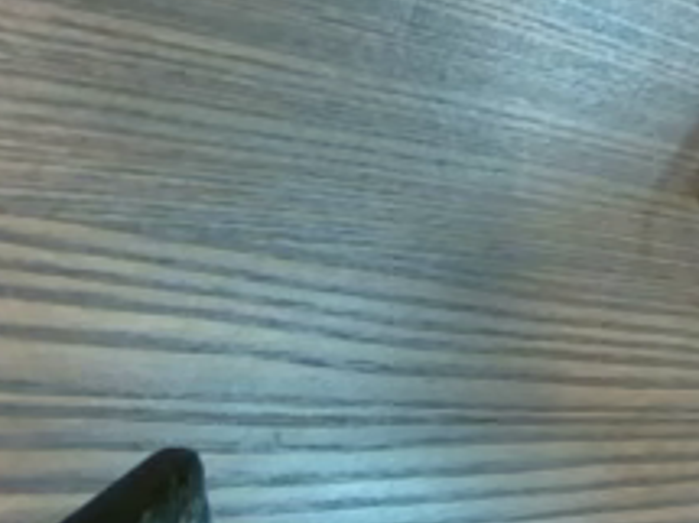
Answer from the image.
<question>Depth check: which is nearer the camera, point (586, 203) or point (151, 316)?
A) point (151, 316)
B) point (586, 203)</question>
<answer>A</answer>
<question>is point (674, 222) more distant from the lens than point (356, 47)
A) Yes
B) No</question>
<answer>A</answer>
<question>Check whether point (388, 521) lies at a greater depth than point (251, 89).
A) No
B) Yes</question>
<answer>B</answer>
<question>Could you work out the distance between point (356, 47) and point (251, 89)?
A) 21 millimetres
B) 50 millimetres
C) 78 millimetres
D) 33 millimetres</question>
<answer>A</answer>
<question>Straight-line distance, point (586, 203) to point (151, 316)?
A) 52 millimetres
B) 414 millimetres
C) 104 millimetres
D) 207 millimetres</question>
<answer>C</answer>
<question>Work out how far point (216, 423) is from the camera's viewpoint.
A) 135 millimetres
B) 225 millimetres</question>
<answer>B</answer>
